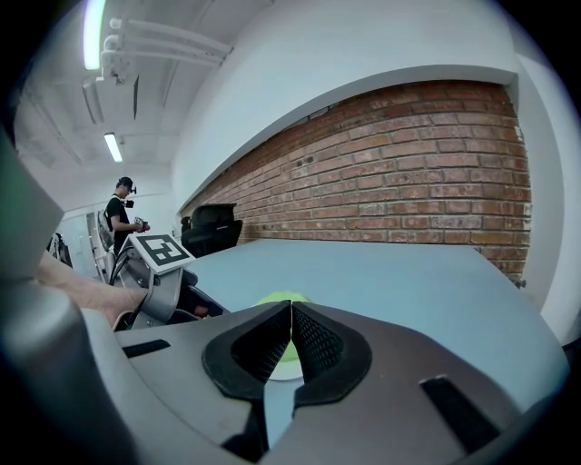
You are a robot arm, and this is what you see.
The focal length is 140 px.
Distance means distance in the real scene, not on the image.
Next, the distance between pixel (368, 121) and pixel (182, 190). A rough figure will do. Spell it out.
two hundred ninety-two centimetres

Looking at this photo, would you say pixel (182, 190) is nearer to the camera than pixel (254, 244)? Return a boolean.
false

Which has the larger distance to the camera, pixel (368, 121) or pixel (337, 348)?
pixel (368, 121)

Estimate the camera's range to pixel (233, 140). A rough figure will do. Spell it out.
eighty-four centimetres

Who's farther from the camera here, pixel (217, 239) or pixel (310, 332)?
pixel (217, 239)

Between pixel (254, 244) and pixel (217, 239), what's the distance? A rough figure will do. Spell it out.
twenty-eight centimetres

